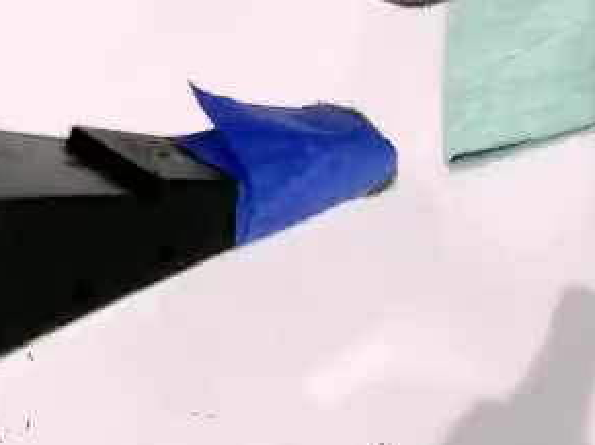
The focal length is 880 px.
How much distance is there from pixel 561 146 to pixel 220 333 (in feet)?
0.352

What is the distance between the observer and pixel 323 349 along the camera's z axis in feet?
0.698

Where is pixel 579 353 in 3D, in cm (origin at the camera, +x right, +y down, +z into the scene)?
(5.4, 2.8, 16.5)

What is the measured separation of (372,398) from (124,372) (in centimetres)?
8.8

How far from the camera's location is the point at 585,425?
0.161 m

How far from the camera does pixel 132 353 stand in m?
0.260

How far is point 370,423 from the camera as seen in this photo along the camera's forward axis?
0.197 metres

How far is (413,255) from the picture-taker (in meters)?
0.200

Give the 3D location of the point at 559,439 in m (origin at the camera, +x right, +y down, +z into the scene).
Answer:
(0.050, 0.046, 0.165)

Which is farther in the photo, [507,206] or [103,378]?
[103,378]

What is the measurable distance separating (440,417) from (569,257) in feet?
0.152

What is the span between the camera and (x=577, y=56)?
6.74 inches

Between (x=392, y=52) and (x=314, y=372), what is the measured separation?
0.088 m

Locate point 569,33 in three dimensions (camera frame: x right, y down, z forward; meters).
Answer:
(0.055, -0.043, 0.173)

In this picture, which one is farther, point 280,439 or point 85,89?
point 85,89

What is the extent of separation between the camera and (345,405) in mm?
204

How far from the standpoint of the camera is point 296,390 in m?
0.216

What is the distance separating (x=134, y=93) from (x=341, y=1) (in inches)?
3.31

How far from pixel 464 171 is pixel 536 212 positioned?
0.022 m

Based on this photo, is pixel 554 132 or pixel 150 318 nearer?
pixel 554 132

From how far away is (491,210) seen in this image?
0.613 feet
